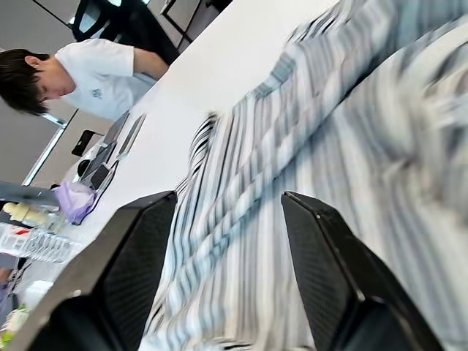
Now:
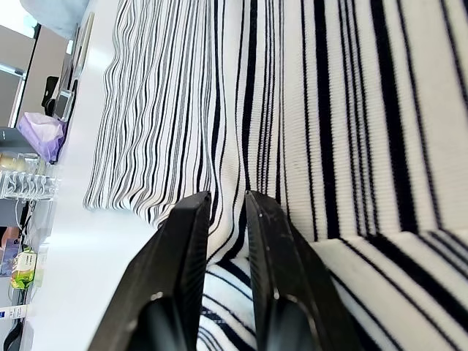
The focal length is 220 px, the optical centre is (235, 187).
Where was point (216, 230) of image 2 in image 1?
out of view
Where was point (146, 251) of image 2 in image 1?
on the gripper
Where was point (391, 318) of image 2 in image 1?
out of view
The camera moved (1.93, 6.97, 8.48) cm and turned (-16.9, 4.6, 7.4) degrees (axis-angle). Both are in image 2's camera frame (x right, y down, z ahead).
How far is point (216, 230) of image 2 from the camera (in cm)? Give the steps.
In image 1: out of view, so can't triangulate
Depth by eye ≈ 10.8 cm
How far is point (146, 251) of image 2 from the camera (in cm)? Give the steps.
In image 1: it moves with the camera, so can't triangulate
Depth by eye ≈ 6.3 cm
